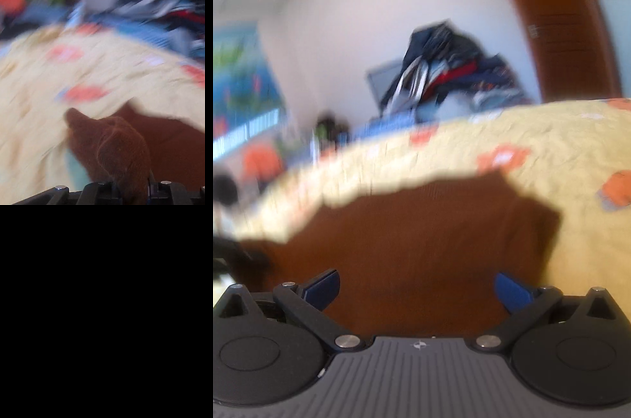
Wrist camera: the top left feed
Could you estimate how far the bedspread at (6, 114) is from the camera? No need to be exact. about 0.28 m
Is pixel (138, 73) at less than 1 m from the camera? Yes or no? yes
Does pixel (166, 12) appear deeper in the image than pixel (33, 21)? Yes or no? yes
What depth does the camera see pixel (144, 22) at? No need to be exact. about 1.79 m
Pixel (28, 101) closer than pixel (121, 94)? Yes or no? yes
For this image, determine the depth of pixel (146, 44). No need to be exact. about 0.70 m
